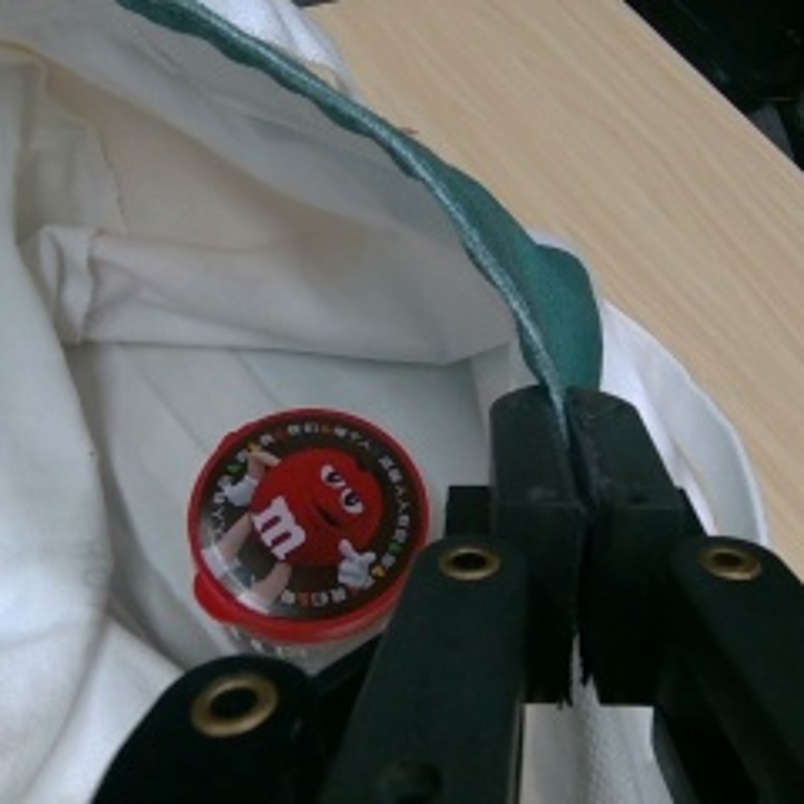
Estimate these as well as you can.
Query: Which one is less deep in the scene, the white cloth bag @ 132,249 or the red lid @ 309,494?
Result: The red lid.
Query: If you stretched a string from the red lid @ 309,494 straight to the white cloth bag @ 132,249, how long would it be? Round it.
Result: I get 14 cm.
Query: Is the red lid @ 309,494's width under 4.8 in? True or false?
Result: true
